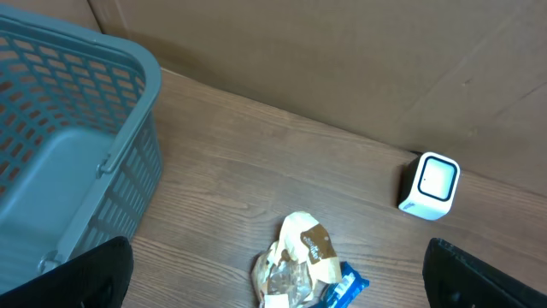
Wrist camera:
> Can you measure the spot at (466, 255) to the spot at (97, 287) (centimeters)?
9.8
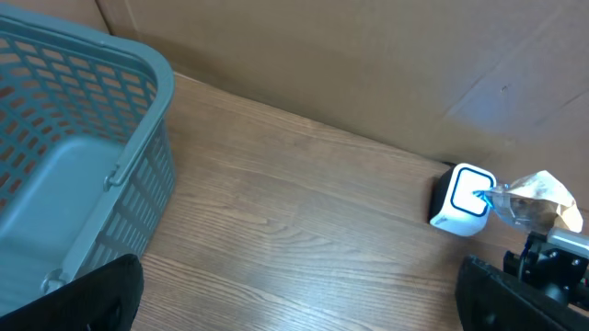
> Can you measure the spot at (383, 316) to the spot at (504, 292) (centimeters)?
52.5
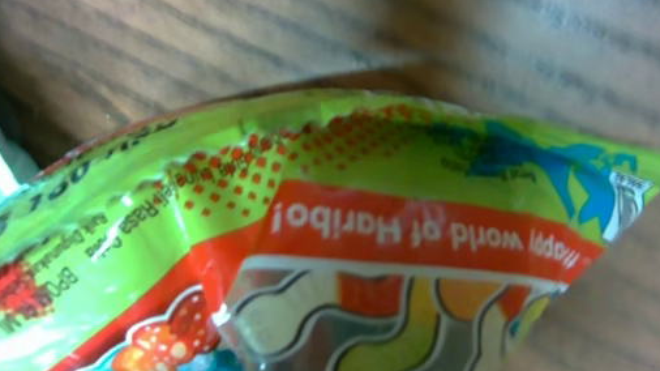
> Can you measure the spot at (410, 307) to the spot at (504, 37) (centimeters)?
5.5
